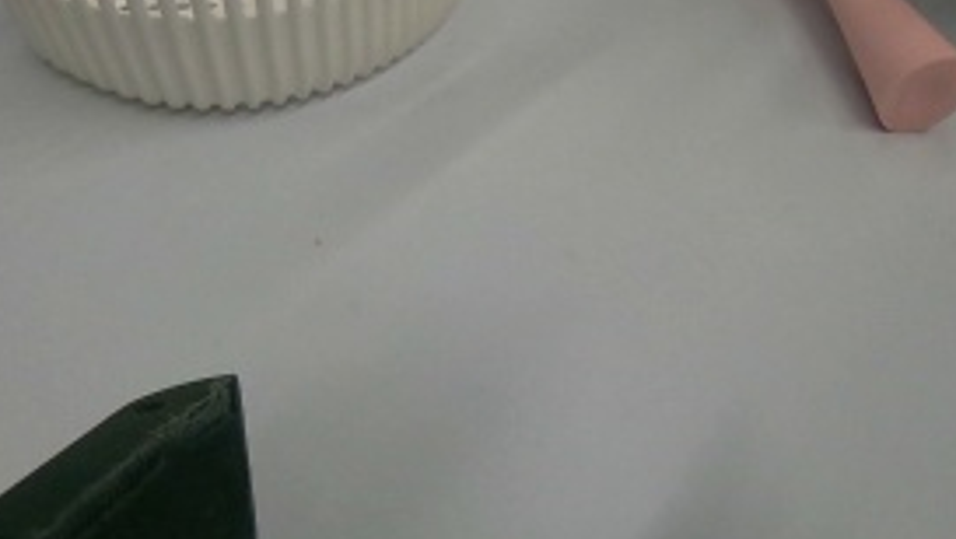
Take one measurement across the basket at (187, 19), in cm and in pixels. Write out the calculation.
Actual span ≈ 12.2 cm
Opposite edges: (19, 21), (442, 21)
Apparent span = 442 - 19 = 423 px
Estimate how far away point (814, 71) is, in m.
0.28
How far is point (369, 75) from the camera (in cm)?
24.1
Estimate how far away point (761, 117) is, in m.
0.26
